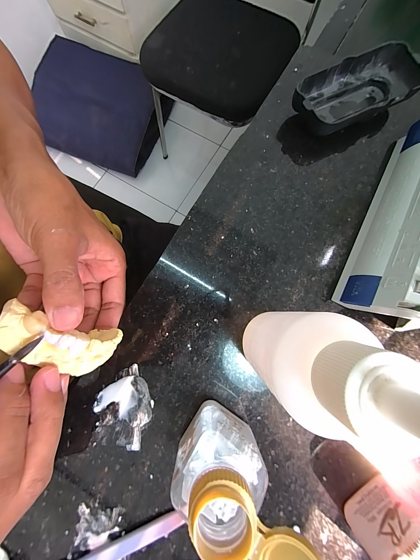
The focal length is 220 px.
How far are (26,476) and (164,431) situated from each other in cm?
8.2

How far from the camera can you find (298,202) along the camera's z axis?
0.191m

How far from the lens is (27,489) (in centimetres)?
10.6

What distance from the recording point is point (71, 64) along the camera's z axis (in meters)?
0.927

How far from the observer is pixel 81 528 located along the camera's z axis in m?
0.158

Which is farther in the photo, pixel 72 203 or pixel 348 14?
pixel 348 14

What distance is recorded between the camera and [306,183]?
19.2 centimetres

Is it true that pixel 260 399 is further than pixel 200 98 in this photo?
No

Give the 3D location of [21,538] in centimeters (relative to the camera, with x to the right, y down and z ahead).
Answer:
(-12.5, 16.9, 15.6)

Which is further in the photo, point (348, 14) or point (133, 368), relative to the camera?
point (348, 14)

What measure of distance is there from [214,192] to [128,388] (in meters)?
0.173

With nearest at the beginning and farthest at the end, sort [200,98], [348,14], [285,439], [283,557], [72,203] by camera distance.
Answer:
1. [283,557]
2. [72,203]
3. [285,439]
4. [348,14]
5. [200,98]

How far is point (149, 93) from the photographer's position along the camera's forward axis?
35.08 inches

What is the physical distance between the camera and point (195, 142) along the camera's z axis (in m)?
1.072

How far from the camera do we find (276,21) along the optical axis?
60.3cm

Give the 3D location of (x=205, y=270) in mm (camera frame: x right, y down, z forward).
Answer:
(-4, -10, 182)

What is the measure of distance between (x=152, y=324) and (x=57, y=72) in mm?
1417

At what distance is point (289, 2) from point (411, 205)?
0.891m

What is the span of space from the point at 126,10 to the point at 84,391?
4.144ft

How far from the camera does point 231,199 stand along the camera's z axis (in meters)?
0.190

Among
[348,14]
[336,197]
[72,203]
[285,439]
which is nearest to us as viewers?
[72,203]

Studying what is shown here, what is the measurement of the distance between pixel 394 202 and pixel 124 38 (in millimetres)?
1286

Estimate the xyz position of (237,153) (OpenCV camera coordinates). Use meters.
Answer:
(0.025, -0.119, 0.195)
